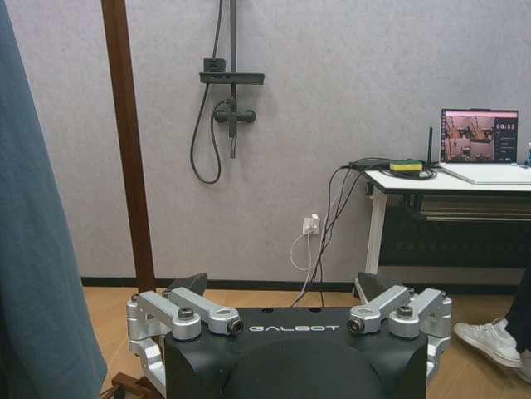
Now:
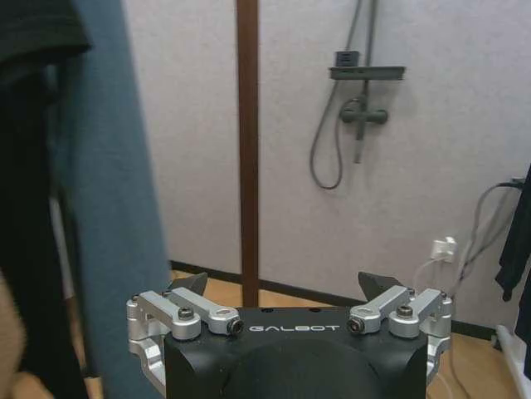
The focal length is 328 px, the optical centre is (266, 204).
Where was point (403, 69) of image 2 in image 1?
[263, 75]
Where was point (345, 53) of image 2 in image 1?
[212, 60]
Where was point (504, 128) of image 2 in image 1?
[342, 123]
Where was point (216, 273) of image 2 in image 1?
[107, 281]
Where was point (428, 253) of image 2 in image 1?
[299, 229]
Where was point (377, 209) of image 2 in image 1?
[254, 197]
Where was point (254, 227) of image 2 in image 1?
[142, 219]
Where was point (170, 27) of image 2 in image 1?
[21, 21]
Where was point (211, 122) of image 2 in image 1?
[83, 125]
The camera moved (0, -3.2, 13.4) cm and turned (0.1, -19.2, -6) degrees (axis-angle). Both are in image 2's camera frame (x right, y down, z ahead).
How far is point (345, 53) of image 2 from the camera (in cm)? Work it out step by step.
In image 1: (212, 60)
Lens distortion: small
With the camera's turn undone = (212, 60) rotated by (-0.1, 19.2, 6) degrees = (338, 60)
Disparity in x = 338 - 345 = -7 px, too small to triangulate
Depth ≈ 123.0 cm
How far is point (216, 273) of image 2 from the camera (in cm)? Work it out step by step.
In image 1: (107, 281)
Lens distortion: small
With the camera's turn undone = (107, 281) rotated by (-0.1, 19.2, 6) degrees = (221, 264)
Disparity in y = 264 - 273 = -9 px, too small to triangulate
Depth ≈ 190.4 cm
